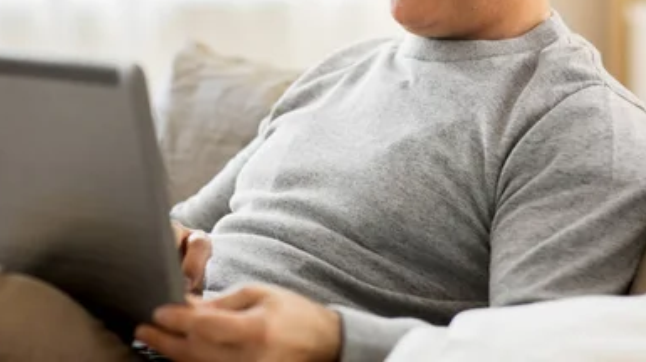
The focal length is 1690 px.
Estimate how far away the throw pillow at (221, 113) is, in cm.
231.2
